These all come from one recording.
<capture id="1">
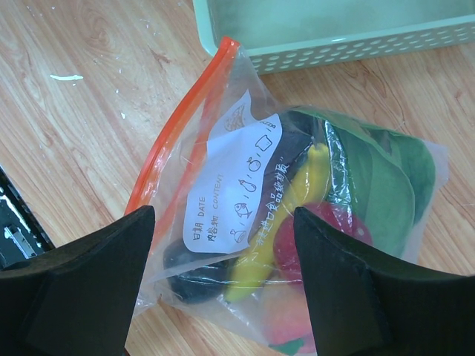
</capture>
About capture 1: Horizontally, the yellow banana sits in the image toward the right.
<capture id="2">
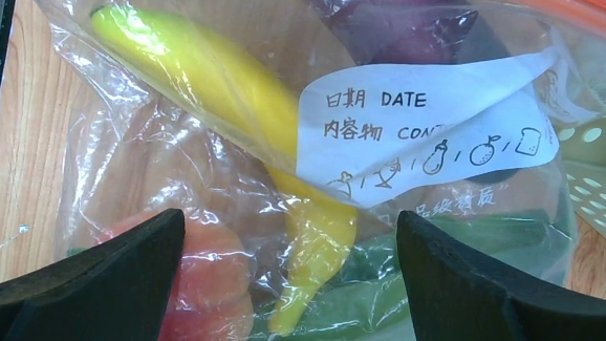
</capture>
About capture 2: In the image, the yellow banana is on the left.
